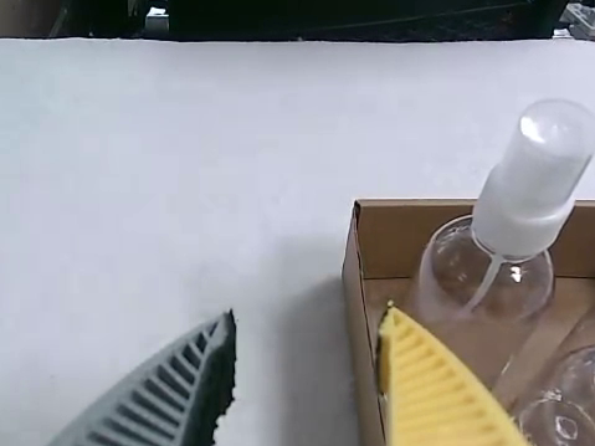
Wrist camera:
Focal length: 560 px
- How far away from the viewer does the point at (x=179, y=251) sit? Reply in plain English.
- Depth: 30.1 cm.
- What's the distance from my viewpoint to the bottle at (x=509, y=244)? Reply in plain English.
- I'd say 16.5 cm.
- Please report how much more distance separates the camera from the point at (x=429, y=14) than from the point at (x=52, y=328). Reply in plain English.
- 39.2 cm behind.
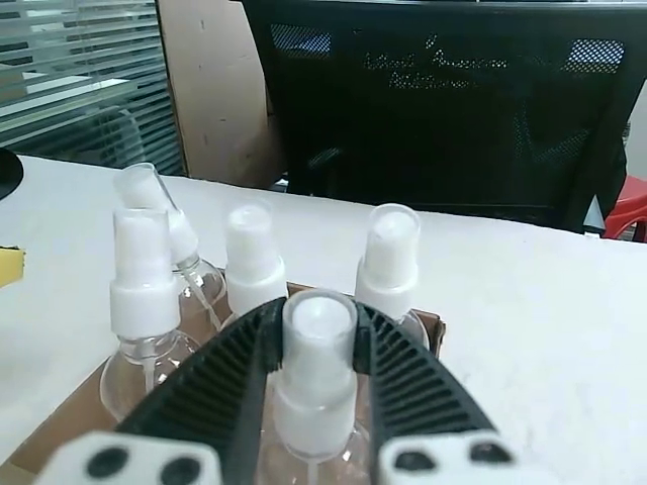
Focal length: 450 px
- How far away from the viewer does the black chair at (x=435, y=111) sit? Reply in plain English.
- Depth: 58.3 cm.
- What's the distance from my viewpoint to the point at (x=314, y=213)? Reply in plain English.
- I'd say 47.3 cm.
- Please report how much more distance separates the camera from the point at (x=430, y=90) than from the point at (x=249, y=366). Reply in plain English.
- 45.7 cm behind.
